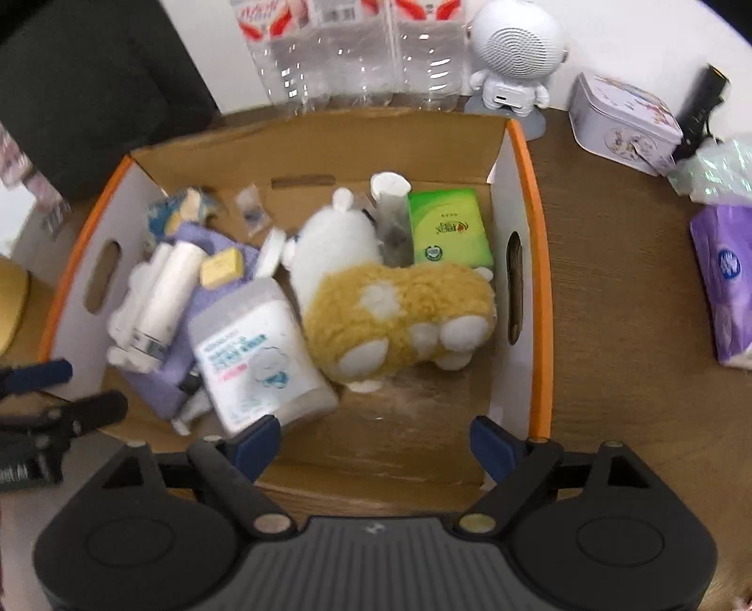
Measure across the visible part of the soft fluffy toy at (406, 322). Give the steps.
Real size ≈ 11.9 cm
Edge pixels: (291, 256), (470, 359)
Apparent size = √((470 − 291)² + (359 − 256)²) = 207 px
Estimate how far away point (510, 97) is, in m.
0.25
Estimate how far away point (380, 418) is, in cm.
20.6
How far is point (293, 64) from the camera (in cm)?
25.0
